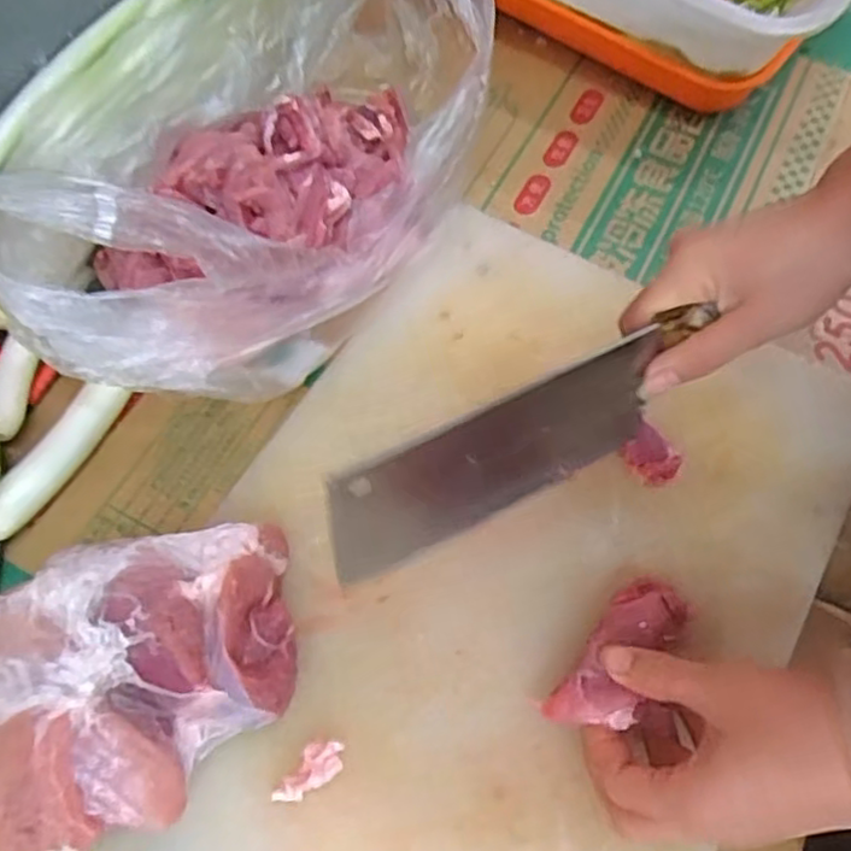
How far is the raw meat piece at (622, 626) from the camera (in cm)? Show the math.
Edge pixels: (670, 586), (575, 727)
True span ≈ 8.4 cm
Span in the image = √((670 − 575)² + (727 − 586)²) = 170 px
Focal length ≈ 780 px
Depth = focal length × true span / span in the image = 780 × 8.4 / 170 = 38.5 cm
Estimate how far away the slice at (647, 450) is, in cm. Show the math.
Edge pixels: (630, 439), (674, 478)
True span ≈ 3.4 cm
Span in the image = √((674 − 630)² + (478 − 439)²) = 59 px
Depth = focal length × true span / span in the image = 780 × 3.4 / 59 = 44.9 cm
